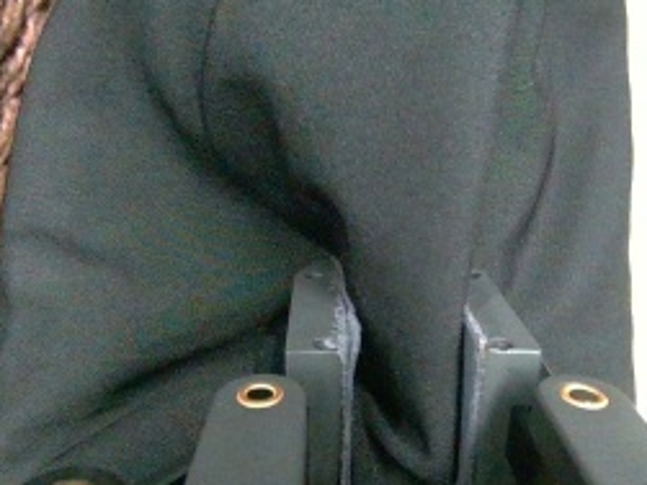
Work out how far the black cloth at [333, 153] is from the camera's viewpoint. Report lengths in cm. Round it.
The depth is 9 cm.

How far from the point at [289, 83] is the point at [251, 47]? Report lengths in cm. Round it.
About 1 cm.

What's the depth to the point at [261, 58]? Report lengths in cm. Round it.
About 9 cm from the camera.

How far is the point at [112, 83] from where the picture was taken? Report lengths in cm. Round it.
12 cm from the camera.

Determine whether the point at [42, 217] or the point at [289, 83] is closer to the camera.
the point at [289, 83]

